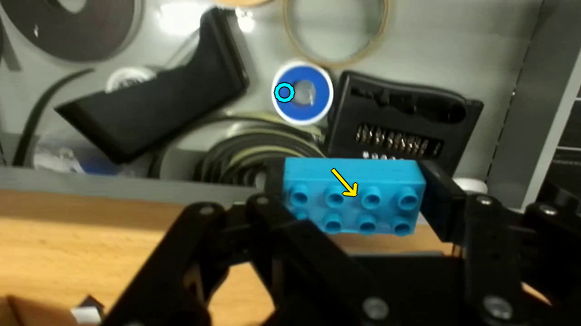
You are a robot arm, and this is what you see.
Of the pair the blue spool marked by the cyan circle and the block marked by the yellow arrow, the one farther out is the blue spool.
